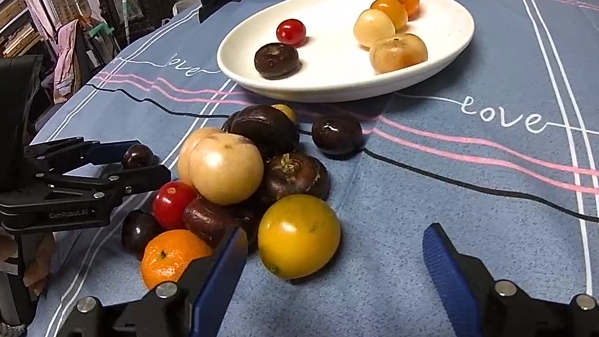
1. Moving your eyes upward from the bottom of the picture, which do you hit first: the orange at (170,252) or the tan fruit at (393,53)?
the orange
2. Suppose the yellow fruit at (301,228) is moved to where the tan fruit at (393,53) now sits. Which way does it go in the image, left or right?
right
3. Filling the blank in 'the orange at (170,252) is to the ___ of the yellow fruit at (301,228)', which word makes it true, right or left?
left
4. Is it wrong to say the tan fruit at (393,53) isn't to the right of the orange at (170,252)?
yes
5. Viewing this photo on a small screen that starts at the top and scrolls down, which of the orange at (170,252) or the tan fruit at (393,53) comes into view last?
the orange
